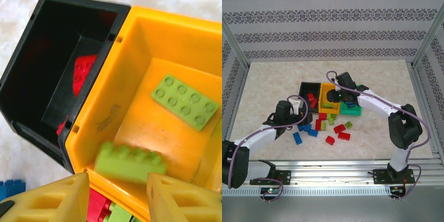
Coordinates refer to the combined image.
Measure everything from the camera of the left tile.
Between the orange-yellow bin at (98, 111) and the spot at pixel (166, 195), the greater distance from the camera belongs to the orange-yellow bin at (98, 111).
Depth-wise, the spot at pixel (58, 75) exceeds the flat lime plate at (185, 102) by 91 mm.
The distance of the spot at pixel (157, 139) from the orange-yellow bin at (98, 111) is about 81 mm.
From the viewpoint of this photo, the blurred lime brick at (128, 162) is 174 mm away.
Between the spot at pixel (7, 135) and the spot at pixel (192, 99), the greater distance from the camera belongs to the spot at pixel (7, 135).
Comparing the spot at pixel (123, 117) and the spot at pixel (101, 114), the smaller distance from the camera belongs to the spot at pixel (101, 114).
